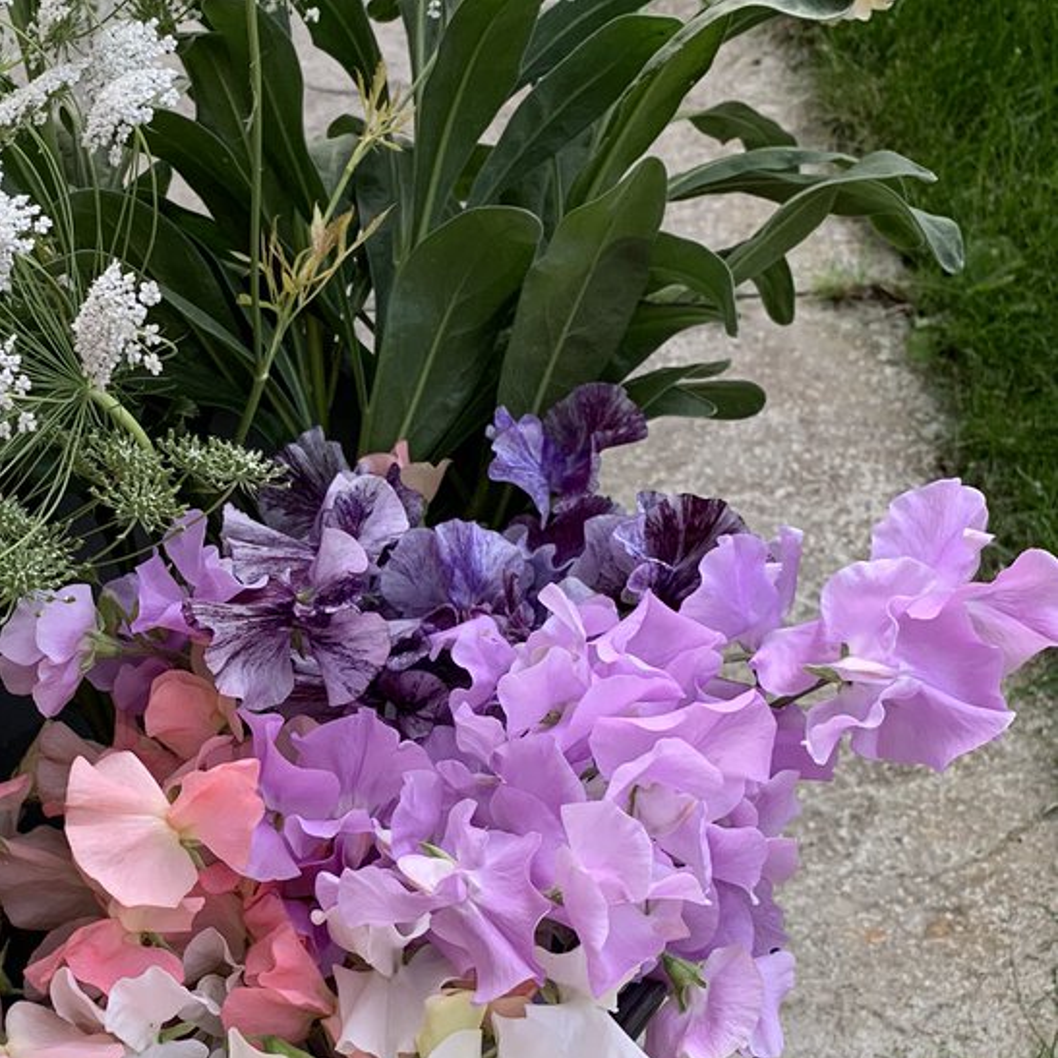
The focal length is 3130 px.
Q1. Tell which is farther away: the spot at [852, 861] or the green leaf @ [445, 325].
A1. the spot at [852, 861]

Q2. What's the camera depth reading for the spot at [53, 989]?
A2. 0.710m

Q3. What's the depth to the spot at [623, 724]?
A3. 0.674m

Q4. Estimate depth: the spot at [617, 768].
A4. 0.673m

